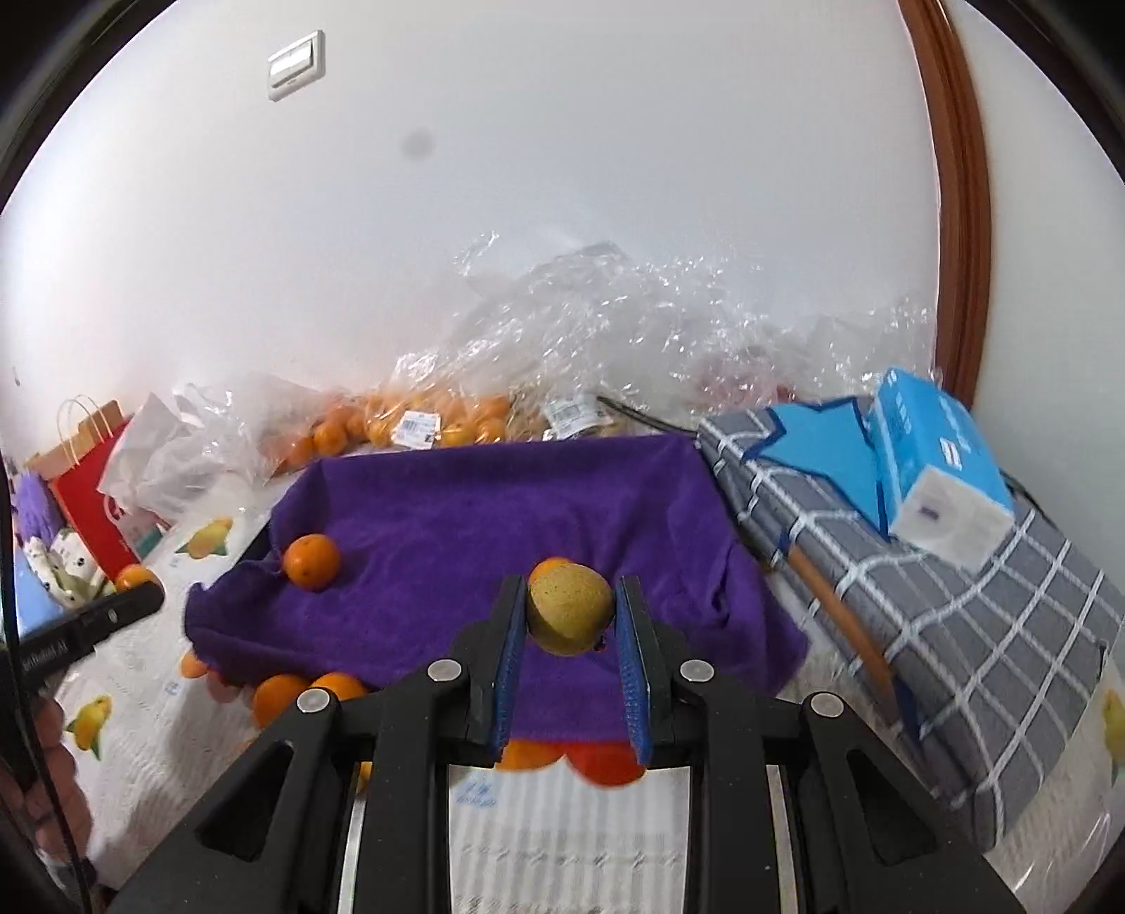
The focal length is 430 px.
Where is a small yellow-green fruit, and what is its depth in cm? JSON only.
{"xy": [569, 605], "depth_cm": 10.7}
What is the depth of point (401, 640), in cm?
22.4
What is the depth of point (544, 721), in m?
0.166
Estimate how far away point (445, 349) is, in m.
0.450
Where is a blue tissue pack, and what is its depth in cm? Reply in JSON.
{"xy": [943, 464], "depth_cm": 17.9}
